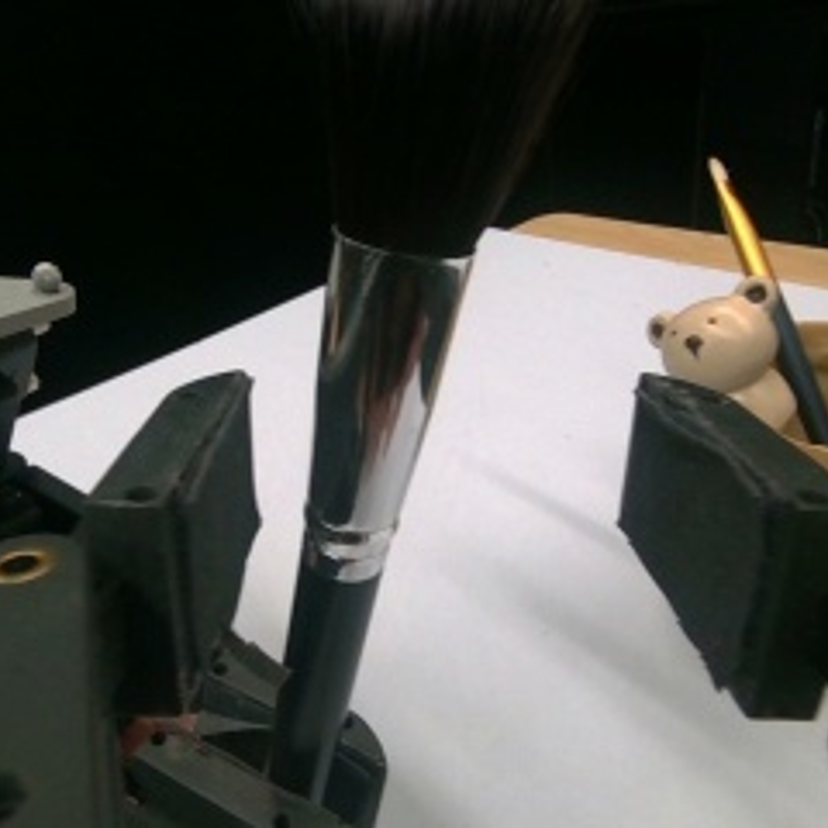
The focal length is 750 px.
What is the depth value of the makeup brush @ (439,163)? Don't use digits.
six centimetres
